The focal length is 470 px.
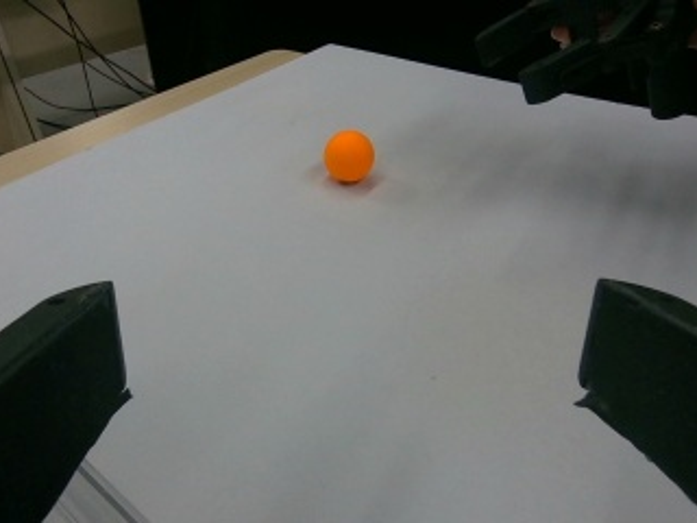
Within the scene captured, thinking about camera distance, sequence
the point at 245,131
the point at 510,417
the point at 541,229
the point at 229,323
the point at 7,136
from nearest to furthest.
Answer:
the point at 510,417, the point at 229,323, the point at 541,229, the point at 245,131, the point at 7,136

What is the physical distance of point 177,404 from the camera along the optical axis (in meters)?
0.23

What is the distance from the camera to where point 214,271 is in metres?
0.30

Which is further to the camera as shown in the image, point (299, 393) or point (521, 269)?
point (521, 269)

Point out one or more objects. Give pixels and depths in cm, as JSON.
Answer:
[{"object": "ball", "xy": [349, 155], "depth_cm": 36.7}]

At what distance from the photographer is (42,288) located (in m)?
0.28

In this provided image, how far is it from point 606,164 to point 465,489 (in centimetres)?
34.5

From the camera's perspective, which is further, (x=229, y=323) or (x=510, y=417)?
(x=229, y=323)

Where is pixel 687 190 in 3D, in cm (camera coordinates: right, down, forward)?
(27.7, -5.8, 40.6)

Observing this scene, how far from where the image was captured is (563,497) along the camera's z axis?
0.21 m

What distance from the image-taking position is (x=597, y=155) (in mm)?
449

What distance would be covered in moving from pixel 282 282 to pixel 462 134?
0.27 m

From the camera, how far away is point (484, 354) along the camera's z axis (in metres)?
0.26

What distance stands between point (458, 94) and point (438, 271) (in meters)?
0.32

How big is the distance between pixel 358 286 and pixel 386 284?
0.02 meters

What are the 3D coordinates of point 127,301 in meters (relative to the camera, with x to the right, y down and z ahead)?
(-0.133, 0.024, 0.275)

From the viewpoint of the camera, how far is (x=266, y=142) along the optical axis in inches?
17.30

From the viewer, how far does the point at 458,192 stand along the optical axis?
39.0 cm
